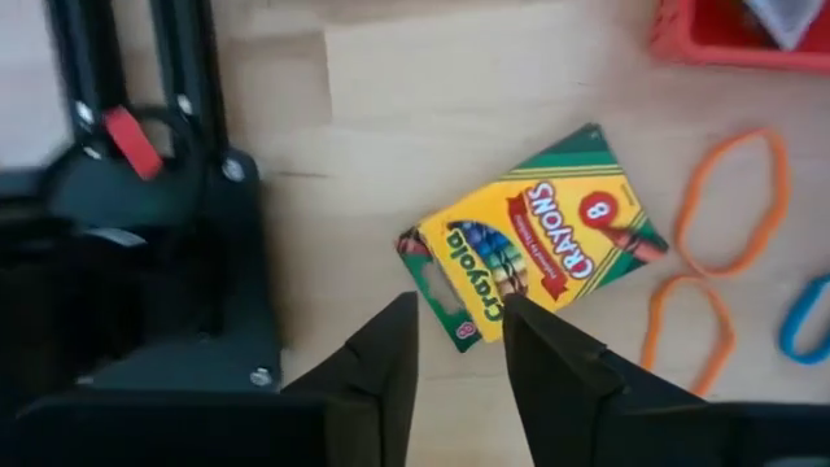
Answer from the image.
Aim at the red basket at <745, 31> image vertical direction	up
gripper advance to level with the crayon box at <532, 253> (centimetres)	9
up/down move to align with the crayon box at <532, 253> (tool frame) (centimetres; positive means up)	-2
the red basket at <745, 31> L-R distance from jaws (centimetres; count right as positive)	+13
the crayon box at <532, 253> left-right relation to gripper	right
